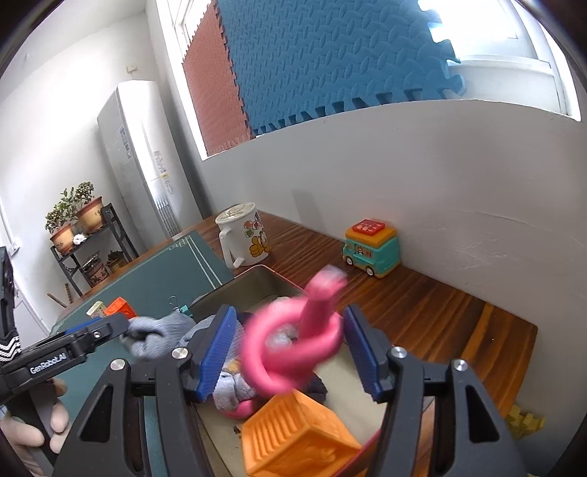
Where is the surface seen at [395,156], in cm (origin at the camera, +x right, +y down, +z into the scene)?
(12.9, -11.3, 23.4)

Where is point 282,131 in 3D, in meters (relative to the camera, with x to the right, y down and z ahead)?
(-0.011, -0.235, 0.407)

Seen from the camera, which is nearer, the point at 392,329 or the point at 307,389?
the point at 307,389

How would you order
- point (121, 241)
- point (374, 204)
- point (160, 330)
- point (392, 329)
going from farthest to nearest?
point (121, 241) > point (374, 204) > point (392, 329) > point (160, 330)

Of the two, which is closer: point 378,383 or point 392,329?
point 378,383

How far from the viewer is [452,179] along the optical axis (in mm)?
182

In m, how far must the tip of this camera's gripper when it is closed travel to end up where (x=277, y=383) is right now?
0.04

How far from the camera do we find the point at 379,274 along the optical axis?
0.30 m

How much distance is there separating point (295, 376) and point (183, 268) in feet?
1.61

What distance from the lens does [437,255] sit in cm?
24.4

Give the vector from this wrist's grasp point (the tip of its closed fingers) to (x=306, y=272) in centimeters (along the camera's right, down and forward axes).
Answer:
(2.9, 0.0, 23.9)

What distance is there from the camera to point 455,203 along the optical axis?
192 mm

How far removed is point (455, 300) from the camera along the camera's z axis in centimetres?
21.7

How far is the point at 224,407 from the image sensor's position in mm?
139

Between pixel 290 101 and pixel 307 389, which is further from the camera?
pixel 290 101

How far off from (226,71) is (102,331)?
0.73 metres

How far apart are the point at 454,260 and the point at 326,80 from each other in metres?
0.33

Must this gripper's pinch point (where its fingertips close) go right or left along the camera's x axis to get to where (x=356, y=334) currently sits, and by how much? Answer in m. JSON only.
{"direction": "right", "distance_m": 0.029}

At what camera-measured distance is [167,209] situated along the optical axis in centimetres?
128.1

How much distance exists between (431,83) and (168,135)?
154.5cm

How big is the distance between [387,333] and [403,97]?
28.5 centimetres

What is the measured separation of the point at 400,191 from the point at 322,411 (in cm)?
25.5

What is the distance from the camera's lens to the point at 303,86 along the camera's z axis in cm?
33.5

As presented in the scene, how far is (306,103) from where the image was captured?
0.35 metres

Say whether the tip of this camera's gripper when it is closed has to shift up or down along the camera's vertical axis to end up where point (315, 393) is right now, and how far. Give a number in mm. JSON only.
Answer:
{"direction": "down", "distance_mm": 76}

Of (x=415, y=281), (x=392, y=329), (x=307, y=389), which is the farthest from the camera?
(x=415, y=281)

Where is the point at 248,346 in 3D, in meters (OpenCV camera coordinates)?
(-0.019, 0.045, 0.099)
